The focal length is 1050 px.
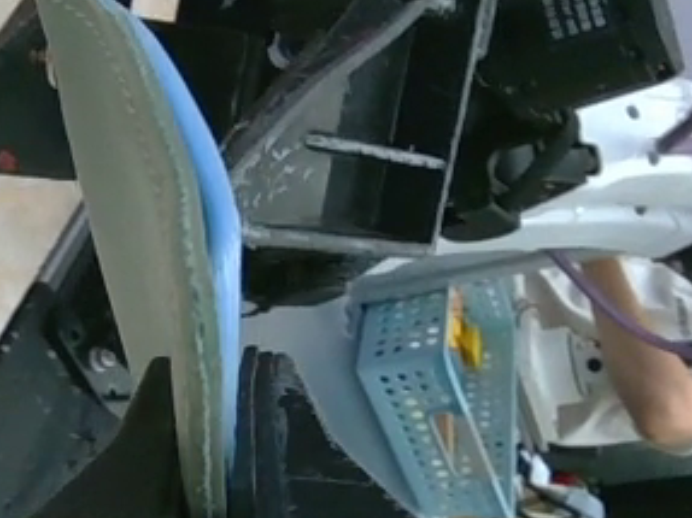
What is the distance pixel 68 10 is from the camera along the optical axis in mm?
143

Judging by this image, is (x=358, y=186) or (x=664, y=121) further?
(x=664, y=121)

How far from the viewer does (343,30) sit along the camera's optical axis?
237mm

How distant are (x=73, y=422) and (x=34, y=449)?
0.107 ft

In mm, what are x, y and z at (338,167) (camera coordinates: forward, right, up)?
(251, -2, 22)

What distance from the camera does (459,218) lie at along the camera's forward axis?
0.408 metres

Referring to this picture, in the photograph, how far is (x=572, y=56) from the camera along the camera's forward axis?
13.10 inches

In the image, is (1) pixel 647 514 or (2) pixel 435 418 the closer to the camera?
(2) pixel 435 418

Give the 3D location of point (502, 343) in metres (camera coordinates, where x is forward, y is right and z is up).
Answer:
(1.143, 0.163, -0.090)

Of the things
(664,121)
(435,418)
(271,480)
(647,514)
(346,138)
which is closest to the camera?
(271,480)

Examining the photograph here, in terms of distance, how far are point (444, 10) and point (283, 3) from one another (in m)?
0.047

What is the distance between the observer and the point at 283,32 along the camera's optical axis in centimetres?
28.1

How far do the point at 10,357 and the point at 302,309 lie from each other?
0.386 metres

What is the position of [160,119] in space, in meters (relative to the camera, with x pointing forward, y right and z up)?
(0.126, -0.023, 0.017)

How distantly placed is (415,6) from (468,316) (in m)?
0.867

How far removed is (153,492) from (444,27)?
0.617 ft

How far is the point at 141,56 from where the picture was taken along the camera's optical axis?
0.132 m

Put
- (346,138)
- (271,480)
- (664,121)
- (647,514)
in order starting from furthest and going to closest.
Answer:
(647,514), (664,121), (346,138), (271,480)

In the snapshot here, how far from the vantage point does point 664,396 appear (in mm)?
1347

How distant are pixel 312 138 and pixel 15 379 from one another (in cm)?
27.6

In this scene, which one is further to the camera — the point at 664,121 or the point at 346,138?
the point at 664,121

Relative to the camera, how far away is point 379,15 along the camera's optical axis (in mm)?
240

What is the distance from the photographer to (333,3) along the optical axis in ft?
0.902
